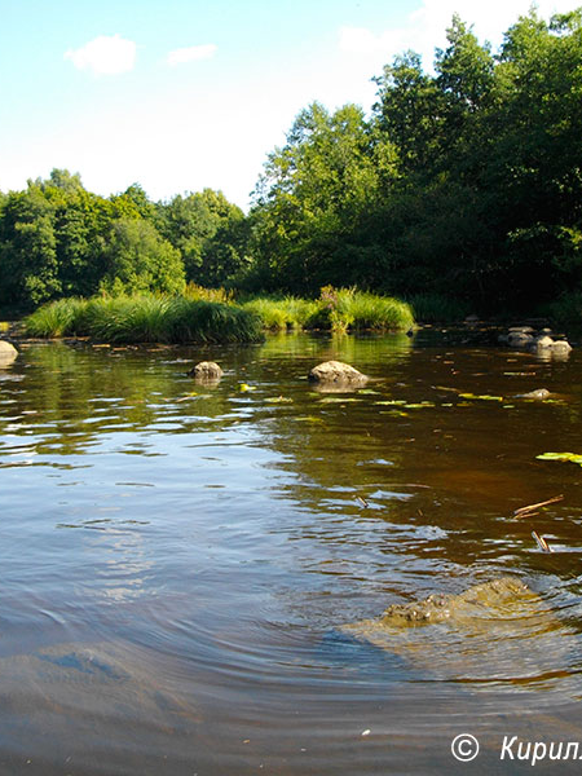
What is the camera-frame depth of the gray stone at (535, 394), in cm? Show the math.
Edge pixels: (516, 397), (551, 393)
True size parallel to the image plane ≈ 38.2 cm
Size in pixels = √((551 - 516)² + (397 - 393)²) = 35 px
Focal length ≈ 720 px
Distance from the camera = focal length × true size / size in pixels = 720 × 38.2 / 35 = 785.8 cm
